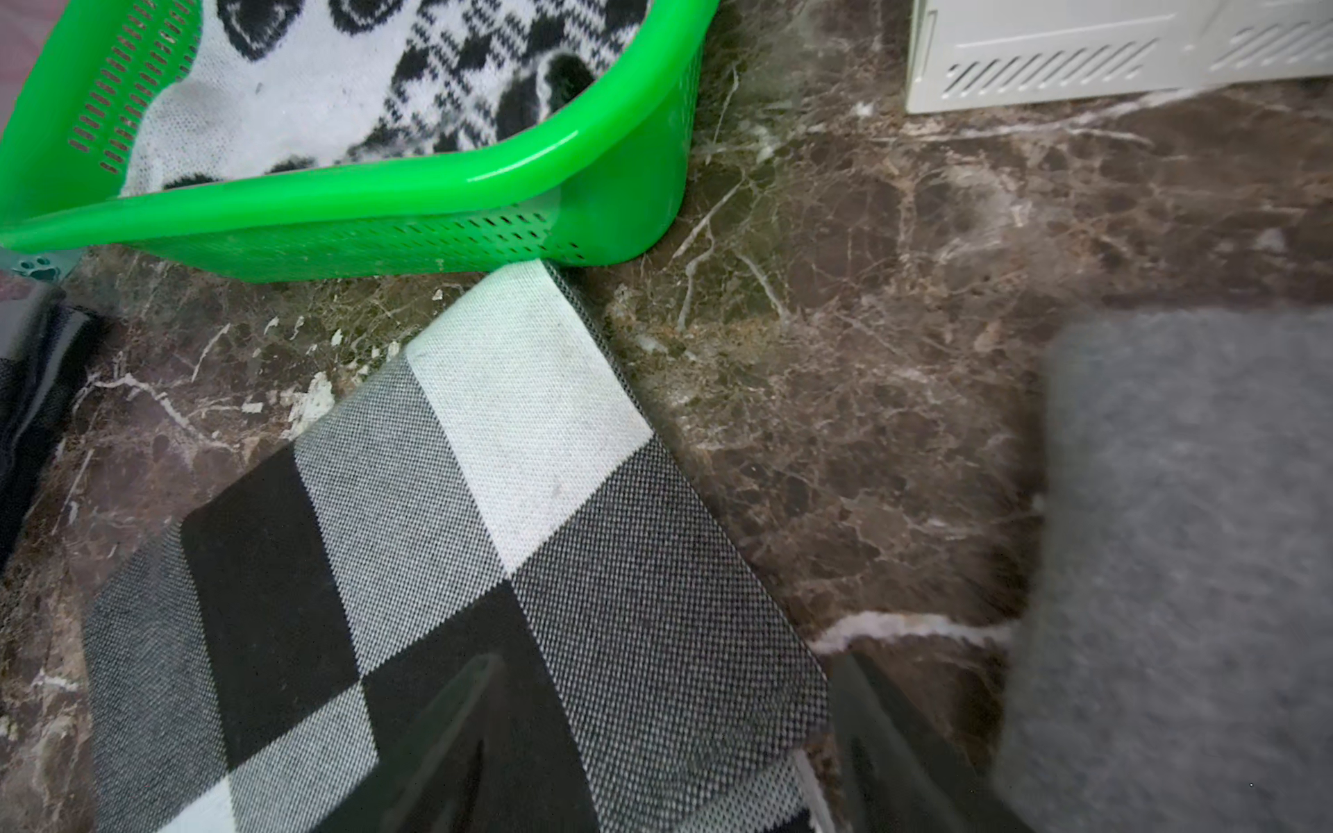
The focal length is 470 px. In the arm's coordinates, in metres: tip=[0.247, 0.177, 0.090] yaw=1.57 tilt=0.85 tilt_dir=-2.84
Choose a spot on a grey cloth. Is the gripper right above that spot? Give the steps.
Grey cloth: at (1181, 547)
Where the gripper would land: (721, 653)
Offset right in the image: about 0.116 m
Offset up in the image: about 0.028 m
Image right, in the arm's axes = (cos(yaw), sin(yaw)) = (cos(1.57), sin(1.57)) = (0.001, 1.000)
Image up, in the arm's axes = (-sin(yaw), cos(yaw)) = (-1.000, 0.001)
Move = offset right * image right + offset up * image up = 0.116 * (0.001, 1.000) + 0.028 * (-1.000, 0.001) = (-0.028, 0.116) m
Goal = tip + move = (0.247, 0.177) + (-0.028, 0.116) = (0.219, 0.293) m
Length of the move = sqrt((-0.028)^2 + 0.116^2) = 0.119 m
Lined up (within 0.02 m)? 0.119 >= 0.02, so no
